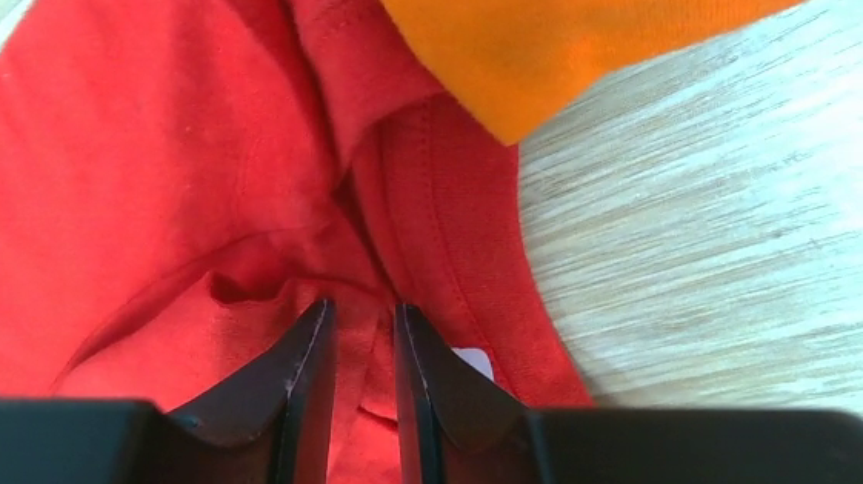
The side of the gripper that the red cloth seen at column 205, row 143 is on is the left.
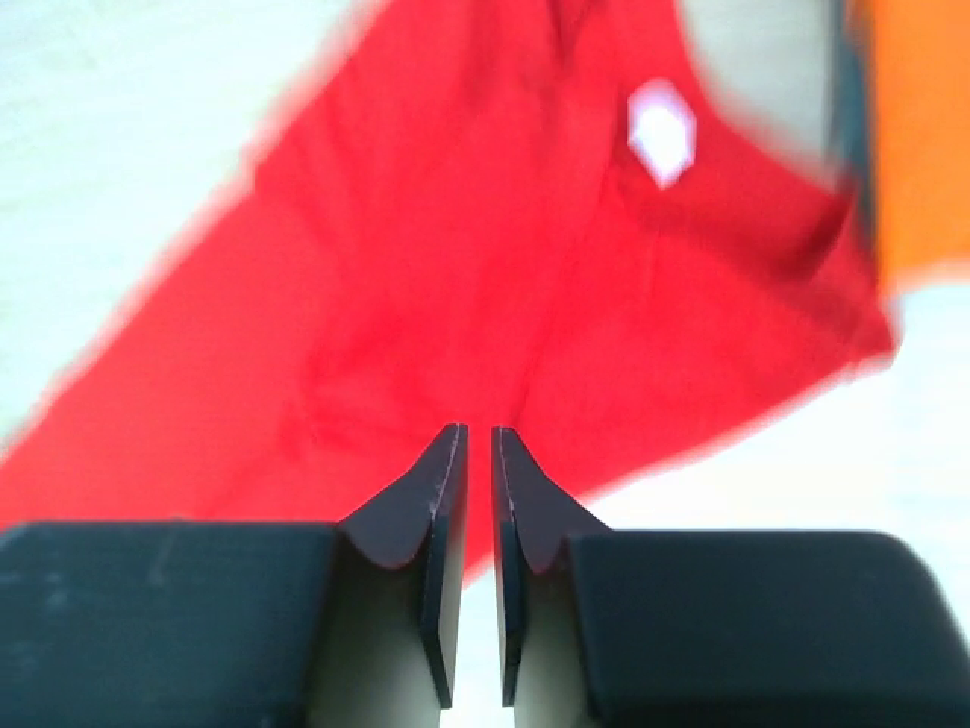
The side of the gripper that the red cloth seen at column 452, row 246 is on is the left.
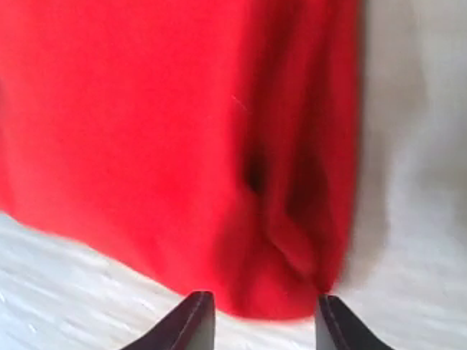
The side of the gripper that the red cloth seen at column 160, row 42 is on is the left.
